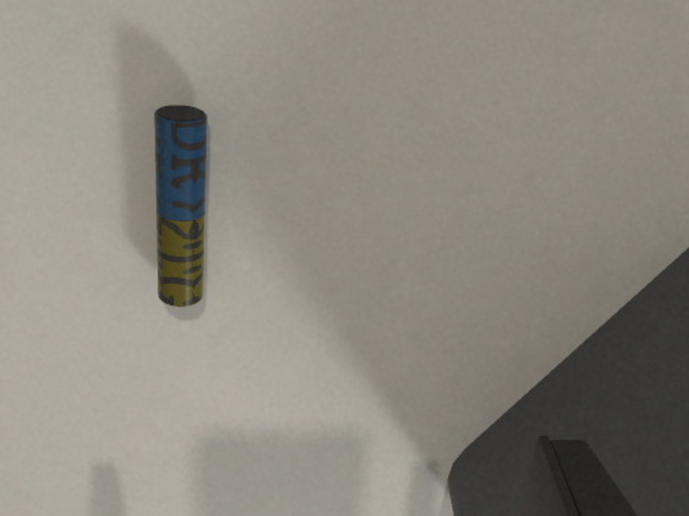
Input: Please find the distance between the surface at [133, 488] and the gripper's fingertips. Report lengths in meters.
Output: 0.118
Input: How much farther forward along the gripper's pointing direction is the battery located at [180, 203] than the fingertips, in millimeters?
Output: 60
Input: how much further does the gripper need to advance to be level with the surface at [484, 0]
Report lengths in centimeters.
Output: 7.1
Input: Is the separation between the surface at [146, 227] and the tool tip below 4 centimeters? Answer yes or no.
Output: no
